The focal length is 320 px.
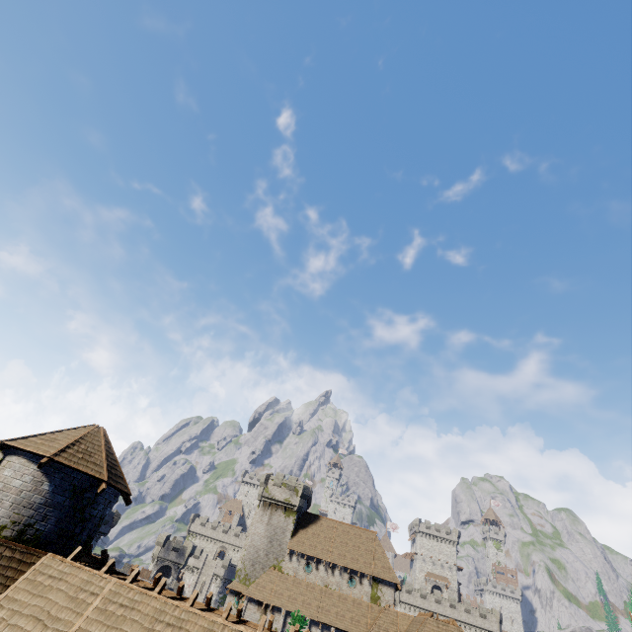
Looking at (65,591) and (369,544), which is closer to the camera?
(65,591)

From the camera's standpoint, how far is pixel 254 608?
3838cm

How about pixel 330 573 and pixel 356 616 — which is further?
pixel 330 573

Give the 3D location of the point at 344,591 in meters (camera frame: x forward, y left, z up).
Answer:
(41.41, -3.69, -36.04)

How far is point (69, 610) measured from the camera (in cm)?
1038

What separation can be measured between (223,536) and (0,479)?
258 feet

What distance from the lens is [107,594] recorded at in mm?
10891

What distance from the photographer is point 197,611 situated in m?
10.7

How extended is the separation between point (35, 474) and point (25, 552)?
8.83 feet

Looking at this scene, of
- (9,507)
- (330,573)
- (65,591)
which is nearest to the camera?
(65,591)

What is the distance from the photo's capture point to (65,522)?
510 inches

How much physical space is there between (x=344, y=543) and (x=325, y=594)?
7041mm

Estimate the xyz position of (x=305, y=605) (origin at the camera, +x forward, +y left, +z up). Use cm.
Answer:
(3844, 126, -3525)

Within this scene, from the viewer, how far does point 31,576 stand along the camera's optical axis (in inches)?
441

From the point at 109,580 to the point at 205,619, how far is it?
3.90 metres

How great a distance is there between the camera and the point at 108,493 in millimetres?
14602

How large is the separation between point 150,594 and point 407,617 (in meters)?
38.0

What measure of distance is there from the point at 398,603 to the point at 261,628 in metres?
79.5

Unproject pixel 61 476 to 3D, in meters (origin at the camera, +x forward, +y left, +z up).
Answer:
(13.27, 10.68, -6.74)

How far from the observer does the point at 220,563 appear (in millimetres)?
69000

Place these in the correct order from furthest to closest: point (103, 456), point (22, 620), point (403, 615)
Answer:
point (403, 615) > point (103, 456) > point (22, 620)

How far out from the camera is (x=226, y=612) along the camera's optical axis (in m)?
10.9
